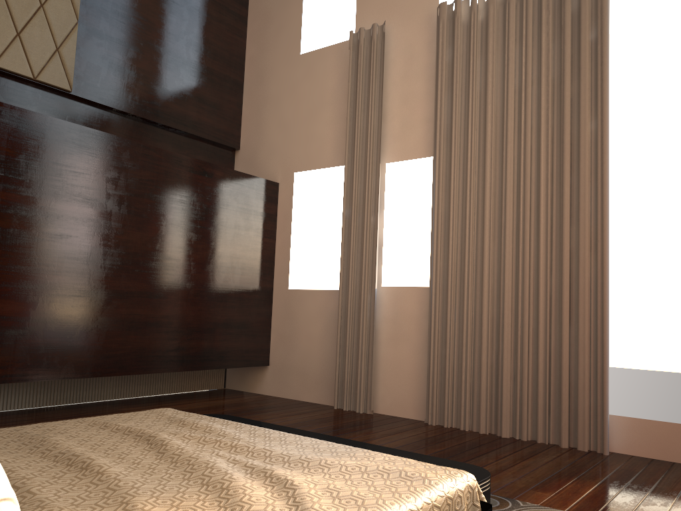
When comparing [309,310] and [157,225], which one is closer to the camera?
[157,225]

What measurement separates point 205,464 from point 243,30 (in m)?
5.60

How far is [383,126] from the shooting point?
514 centimetres

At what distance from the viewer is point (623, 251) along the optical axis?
175 inches

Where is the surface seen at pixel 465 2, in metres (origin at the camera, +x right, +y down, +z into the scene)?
(1.00, -2.02, 4.72)

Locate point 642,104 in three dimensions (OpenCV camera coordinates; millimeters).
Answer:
(2295, -1144, 4478)

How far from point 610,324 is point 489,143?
64.8 inches

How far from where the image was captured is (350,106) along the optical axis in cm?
531

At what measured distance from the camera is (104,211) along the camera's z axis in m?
4.32

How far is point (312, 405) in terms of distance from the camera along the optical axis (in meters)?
5.14

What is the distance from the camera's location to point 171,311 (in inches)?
188

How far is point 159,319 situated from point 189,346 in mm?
388

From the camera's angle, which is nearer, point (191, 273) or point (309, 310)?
point (191, 273)

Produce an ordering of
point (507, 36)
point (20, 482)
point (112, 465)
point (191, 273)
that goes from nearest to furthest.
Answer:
point (20, 482)
point (112, 465)
point (507, 36)
point (191, 273)

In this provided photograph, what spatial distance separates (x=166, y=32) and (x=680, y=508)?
5339 mm

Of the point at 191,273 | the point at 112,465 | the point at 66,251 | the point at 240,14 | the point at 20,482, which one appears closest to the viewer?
the point at 20,482

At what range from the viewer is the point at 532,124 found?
4.28 metres

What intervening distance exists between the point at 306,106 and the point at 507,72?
2.07 metres

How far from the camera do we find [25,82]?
453cm

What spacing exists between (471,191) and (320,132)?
176 centimetres

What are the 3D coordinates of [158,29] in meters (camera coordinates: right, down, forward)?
(-1.68, -2.08, 5.44)

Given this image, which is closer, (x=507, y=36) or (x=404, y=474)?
(x=404, y=474)

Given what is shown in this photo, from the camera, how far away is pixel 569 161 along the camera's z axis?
13.3 ft
